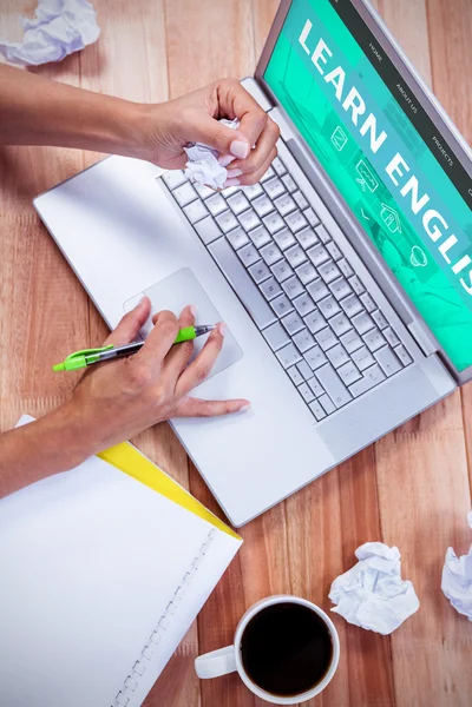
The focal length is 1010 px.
Measured from the camera, the pen @ [123, 350] is 862 millimeters away.
The width of the white mug is 86 millimeters.
The bigger of the two, the laptop trackpad or the pen @ [123, 350], is the pen.
The real-world length of the laptop keyboard comes to approximately 252 millimeters.
